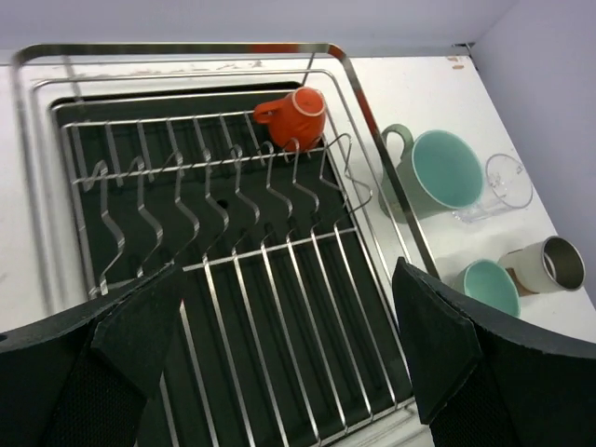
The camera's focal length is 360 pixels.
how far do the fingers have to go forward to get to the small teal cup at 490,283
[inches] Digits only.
7.5
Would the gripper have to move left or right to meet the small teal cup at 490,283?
right
